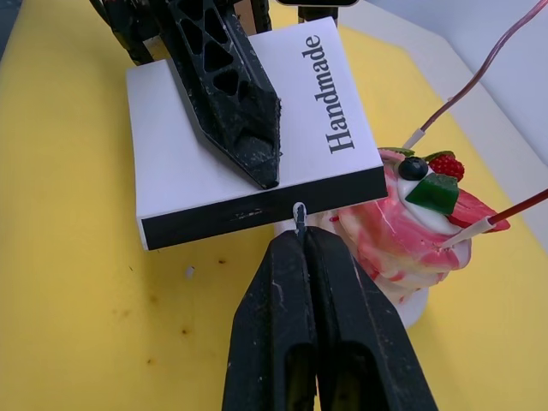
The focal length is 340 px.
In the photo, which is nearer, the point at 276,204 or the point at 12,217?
the point at 276,204

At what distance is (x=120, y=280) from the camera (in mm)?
161

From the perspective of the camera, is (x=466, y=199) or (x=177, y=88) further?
(x=466, y=199)

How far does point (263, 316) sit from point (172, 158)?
0.218ft

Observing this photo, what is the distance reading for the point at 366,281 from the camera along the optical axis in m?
0.072

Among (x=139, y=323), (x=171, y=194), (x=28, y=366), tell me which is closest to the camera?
(x=171, y=194)

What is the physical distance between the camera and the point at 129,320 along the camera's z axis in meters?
0.154

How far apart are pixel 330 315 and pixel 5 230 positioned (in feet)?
0.533

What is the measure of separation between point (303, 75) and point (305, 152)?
3.1 centimetres

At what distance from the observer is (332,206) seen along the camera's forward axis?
0.111 metres

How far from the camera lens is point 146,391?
141mm

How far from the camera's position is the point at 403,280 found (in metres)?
0.176

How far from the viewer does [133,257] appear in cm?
17.0

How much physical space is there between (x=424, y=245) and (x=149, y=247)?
0.130 metres

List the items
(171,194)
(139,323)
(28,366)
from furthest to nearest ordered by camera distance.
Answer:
(139,323)
(28,366)
(171,194)

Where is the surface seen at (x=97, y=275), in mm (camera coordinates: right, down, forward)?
(-86, 35, 158)

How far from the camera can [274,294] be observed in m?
0.066

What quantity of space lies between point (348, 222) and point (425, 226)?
0.133 ft

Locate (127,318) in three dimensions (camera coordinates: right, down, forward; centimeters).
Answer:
(-6.9, 5.4, 15.4)

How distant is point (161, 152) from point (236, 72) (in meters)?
0.037

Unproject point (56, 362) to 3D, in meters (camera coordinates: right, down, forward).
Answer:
(-0.089, 0.065, 0.134)

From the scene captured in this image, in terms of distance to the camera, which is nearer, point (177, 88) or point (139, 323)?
point (177, 88)

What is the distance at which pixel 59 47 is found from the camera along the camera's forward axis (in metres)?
0.229
